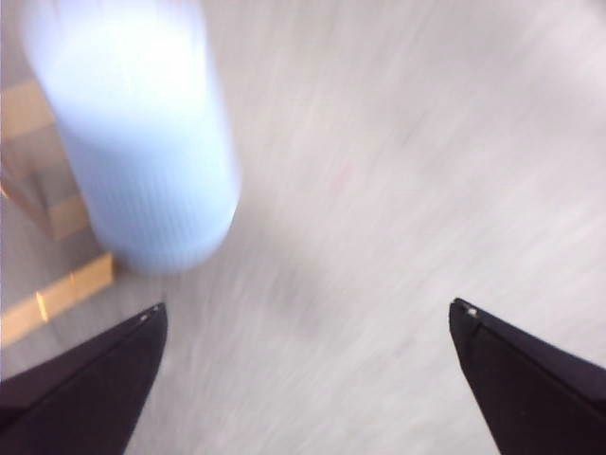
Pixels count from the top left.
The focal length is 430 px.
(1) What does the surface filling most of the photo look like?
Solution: It is a plain, pale greyish surface that looks blurred.
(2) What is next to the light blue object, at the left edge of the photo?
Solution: Blurry brown and orange-tan pieces are next to it at the left edge.
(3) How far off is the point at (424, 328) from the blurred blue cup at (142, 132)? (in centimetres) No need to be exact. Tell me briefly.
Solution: Straight line: 24 centimetres.
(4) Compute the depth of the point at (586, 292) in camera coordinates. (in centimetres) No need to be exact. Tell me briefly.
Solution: It's 37 centimetres away.
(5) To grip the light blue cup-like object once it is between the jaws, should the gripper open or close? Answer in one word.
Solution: Close
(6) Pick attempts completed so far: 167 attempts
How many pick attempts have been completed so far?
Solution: 167 attempts
